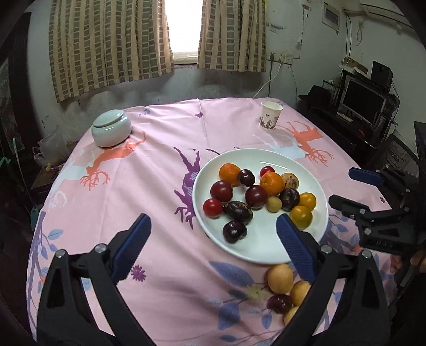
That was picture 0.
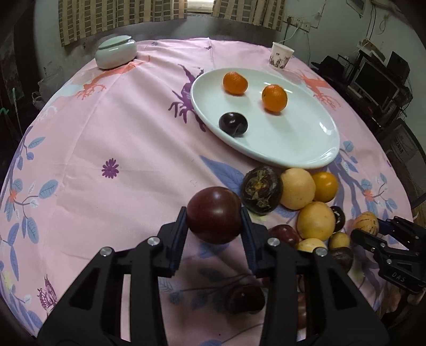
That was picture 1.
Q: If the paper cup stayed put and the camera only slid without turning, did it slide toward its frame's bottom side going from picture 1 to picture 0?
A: no
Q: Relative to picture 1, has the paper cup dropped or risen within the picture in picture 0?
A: dropped
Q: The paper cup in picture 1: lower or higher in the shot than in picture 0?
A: higher
